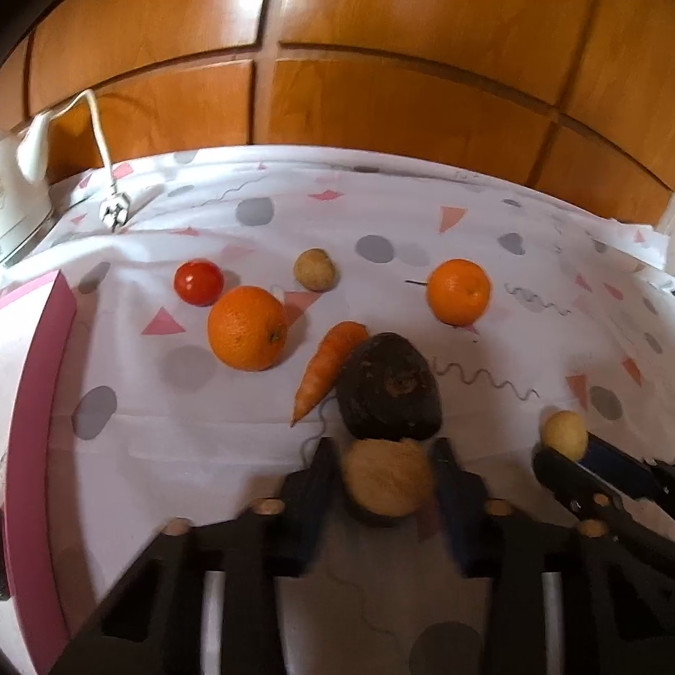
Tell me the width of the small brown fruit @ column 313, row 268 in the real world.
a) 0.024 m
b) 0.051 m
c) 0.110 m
a
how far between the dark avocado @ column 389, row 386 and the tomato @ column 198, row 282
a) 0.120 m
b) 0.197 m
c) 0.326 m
a
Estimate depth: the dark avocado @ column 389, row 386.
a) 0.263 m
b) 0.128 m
b
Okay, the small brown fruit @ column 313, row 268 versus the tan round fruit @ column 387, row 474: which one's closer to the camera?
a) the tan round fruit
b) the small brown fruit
a
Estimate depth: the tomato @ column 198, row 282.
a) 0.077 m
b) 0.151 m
b
